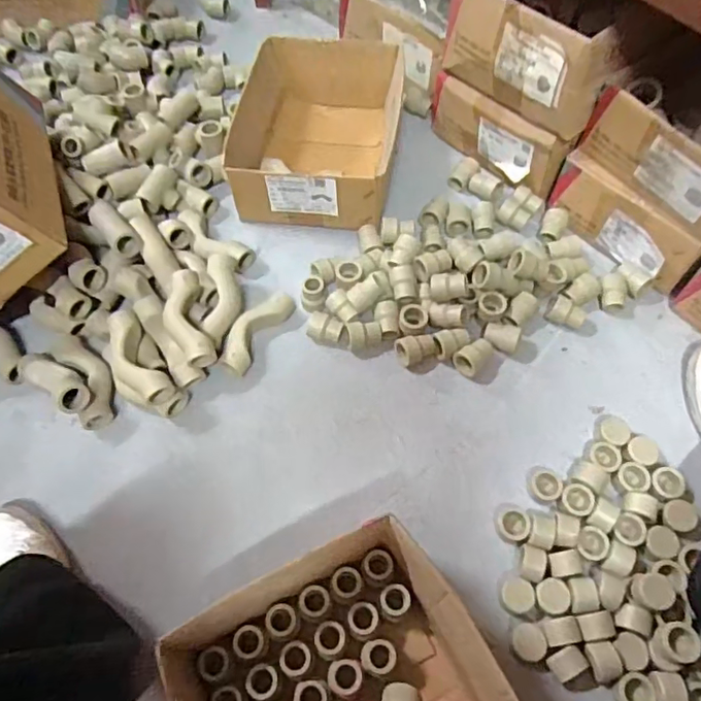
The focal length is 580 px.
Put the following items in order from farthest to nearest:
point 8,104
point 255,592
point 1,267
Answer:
point 8,104 > point 1,267 > point 255,592

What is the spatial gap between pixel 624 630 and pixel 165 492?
1.601 ft

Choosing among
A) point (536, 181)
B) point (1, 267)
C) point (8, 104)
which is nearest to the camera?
point (1, 267)

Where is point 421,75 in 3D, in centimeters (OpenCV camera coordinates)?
(10.4, -40.5, 86.0)

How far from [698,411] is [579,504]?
0.584ft

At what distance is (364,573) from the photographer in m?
0.56

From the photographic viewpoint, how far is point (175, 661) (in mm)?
465

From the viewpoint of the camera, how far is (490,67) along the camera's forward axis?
27.65 inches

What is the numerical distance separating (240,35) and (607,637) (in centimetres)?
100.3

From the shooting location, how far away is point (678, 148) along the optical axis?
2.000 ft

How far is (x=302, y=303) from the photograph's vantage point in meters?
0.74

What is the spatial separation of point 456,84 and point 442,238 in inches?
8.30

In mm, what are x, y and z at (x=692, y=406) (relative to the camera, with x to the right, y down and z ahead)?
(387, 64, 660)

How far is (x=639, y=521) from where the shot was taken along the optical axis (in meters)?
0.60

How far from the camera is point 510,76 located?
68.6 cm

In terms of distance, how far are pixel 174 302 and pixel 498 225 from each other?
433 mm

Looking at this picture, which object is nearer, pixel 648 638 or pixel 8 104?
pixel 648 638

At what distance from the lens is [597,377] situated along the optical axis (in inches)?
27.71

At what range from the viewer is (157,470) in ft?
2.16

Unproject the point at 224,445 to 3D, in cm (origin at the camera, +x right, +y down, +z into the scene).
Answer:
(-14.5, 11.0, 67.1)

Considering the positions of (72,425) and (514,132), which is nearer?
(72,425)

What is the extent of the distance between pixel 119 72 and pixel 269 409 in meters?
0.59

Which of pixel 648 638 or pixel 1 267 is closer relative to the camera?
pixel 648 638
